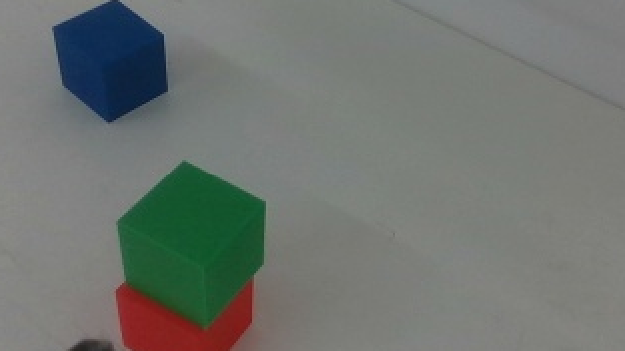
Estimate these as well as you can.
The z-distance from the camera to pixel (328, 342) is 52.4 centimeters.
The distance separating pixel (432, 292) and pixel (98, 286) is roughly 20.0 centimeters.
Relative to the camera, pixel (98, 286) sits at a depth of 54.3 centimeters.
From where the picture was taken, pixel (188, 92) is about 65.7 centimeters away.
Seen from the camera, pixel (432, 292) lies at a depth of 55.3 centimeters.
Of pixel (350, 130) and pixel (578, 330), the one with the larger depth is pixel (350, 130).
Pixel (384, 226) sits 58.6 centimeters from the camera.
